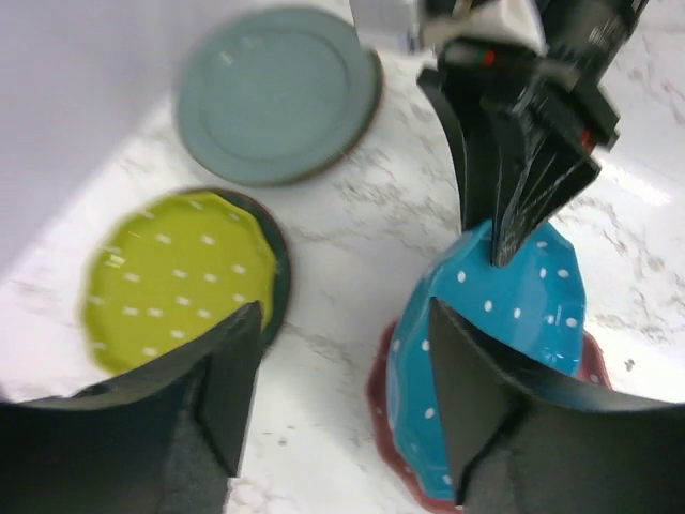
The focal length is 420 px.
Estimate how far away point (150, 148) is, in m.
0.497
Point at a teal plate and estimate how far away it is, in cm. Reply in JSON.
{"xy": [279, 95], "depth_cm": 45.5}
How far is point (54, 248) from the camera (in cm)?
48.2
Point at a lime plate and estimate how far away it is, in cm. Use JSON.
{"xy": [191, 257], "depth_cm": 41.8}
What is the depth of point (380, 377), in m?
0.364
